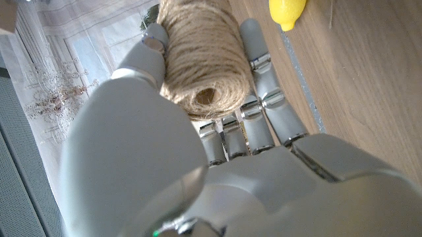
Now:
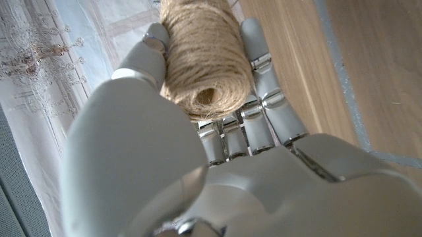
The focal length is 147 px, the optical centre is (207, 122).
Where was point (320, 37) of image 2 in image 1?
[296, 81]
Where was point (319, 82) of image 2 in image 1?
[300, 117]
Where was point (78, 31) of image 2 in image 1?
[94, 73]
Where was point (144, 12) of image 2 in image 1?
hidden
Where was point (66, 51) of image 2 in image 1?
[85, 90]
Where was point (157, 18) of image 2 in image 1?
hidden
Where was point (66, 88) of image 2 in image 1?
hidden
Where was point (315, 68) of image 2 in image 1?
[296, 105]
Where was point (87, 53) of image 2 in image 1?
hidden
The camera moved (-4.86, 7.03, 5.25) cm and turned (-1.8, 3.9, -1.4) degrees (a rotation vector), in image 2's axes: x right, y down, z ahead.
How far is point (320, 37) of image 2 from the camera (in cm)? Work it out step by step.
In image 1: (296, 81)
Lens distortion: small, but non-square pixels can throw off triangulation
Estimated depth ≈ 31.5 cm
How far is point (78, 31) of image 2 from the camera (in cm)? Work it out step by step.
In image 1: (94, 73)
Lens distortion: small, but non-square pixels can throw off triangulation
Estimated depth ≈ 47.1 cm
